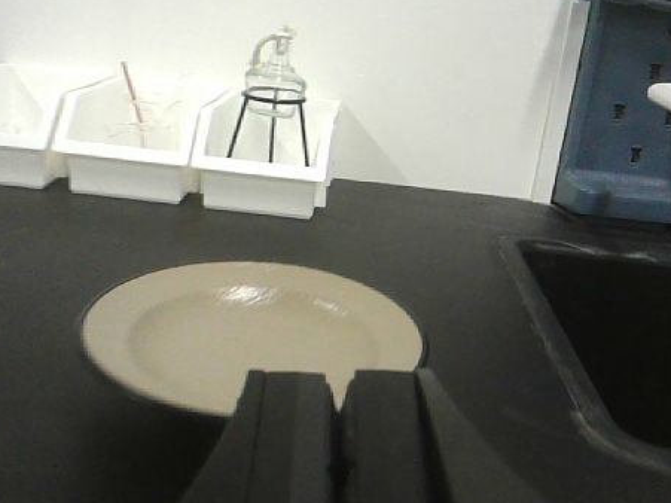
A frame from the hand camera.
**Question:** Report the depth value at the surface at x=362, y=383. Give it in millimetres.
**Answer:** 112 mm.

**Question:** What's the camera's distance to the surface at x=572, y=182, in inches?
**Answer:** 38.9 in.

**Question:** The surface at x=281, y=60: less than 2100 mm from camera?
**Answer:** Yes.

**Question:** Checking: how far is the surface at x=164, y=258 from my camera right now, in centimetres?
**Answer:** 71.4 cm.

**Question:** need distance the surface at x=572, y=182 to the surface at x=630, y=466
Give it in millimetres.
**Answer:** 583 mm.

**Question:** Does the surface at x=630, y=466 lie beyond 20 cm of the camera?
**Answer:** Yes.

